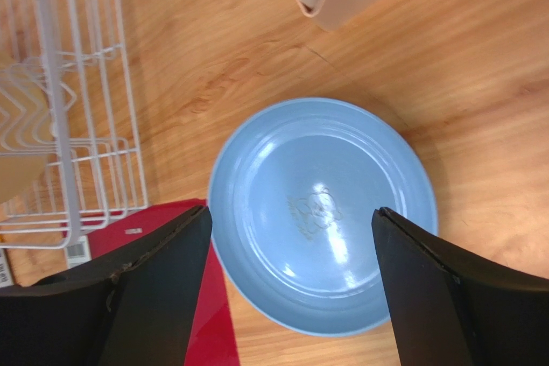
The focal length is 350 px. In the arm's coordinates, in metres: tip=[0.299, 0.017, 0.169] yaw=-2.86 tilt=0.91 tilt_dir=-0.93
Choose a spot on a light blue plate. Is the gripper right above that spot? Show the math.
Light blue plate: at (317, 164)
Going straight down, the gripper lands at: (366, 182)
Error right in the image ~ -0.041 m
Error up in the image ~ 0.014 m
Image right, in the arm's axes = (cos(yaw), sin(yaw)) = (cos(-2.86), sin(-2.86)) = (-0.961, -0.278)
Image up, in the arm's axes = (-sin(yaw), cos(yaw)) = (0.278, -0.961)
Move = error right * image right + error up * image up = -0.041 * (-0.961, -0.278) + 0.014 * (0.278, -0.961) = (0.043, -0.002) m
Goal = tip + move = (0.299, 0.017) + (0.043, -0.002) = (0.342, 0.015) m
Length of the move = sqrt(0.043**2 + (-0.002)**2) = 0.043 m
Lined up (within 0.02 m)? 0.043 >= 0.02, so no
